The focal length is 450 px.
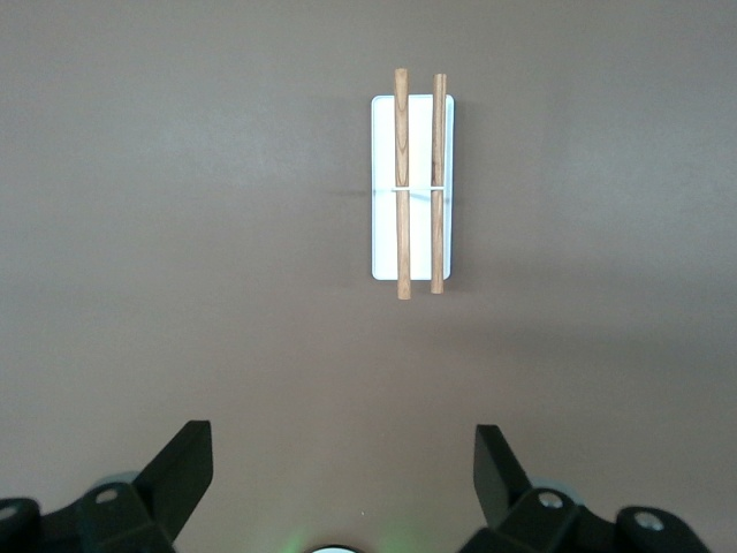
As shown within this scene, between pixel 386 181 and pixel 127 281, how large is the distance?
39.7cm

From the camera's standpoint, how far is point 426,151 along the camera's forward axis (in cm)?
58.8

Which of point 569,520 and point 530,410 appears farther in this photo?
point 530,410

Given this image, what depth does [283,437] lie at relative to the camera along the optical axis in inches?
26.46

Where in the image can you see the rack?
[412,186]

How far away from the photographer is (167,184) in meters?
0.613

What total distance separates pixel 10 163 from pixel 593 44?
2.611ft

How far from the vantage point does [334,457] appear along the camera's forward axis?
0.675m

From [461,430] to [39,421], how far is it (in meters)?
0.644

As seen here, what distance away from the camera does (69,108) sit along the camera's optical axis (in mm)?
599

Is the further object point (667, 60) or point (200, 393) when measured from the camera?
point (200, 393)

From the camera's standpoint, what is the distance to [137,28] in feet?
1.896

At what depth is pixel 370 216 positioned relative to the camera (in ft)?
2.002

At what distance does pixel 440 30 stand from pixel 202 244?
427 mm

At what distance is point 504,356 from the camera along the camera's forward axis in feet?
2.091

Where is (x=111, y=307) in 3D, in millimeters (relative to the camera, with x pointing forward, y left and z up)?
(646, 380, -37)

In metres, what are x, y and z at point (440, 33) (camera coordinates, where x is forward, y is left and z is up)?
(0.566, -0.087, 0.316)
